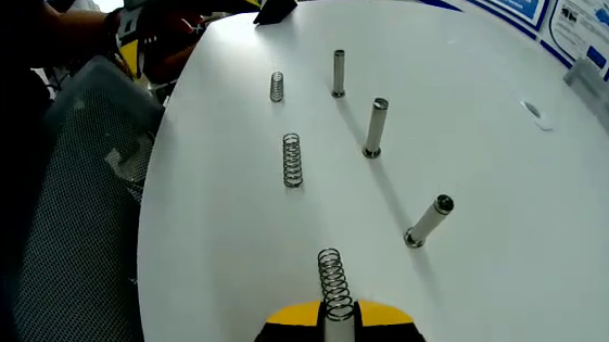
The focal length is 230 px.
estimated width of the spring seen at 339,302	2 centimeters
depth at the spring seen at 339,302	14 centimeters
